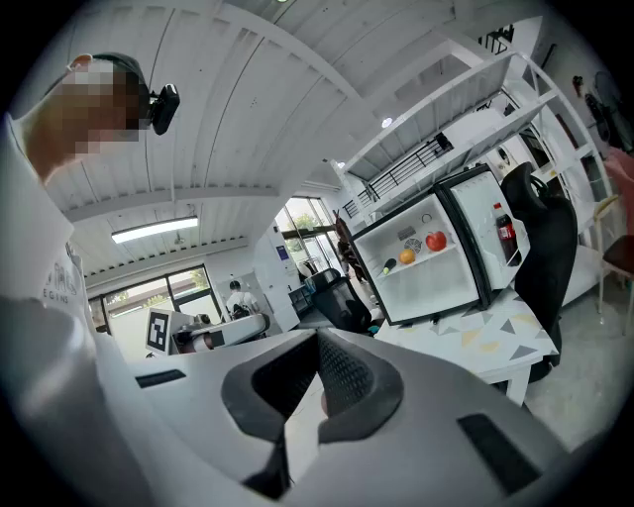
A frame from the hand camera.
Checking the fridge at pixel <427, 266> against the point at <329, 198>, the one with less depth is the fridge at pixel <427, 266>.
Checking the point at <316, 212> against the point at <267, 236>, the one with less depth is the point at <267, 236>.
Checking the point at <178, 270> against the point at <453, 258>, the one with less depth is the point at <453, 258>.
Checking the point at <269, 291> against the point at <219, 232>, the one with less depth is the point at <219, 232>.
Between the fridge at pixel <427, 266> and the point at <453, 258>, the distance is 0.13 metres.
